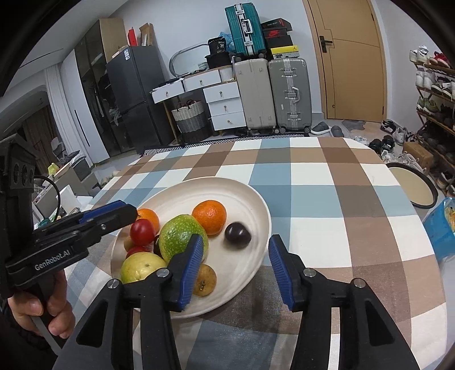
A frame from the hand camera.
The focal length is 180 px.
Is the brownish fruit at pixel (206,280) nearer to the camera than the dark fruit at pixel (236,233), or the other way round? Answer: brownish fruit
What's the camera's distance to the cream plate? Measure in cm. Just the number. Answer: 18.0
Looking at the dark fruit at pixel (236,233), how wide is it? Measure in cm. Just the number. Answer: 3.0
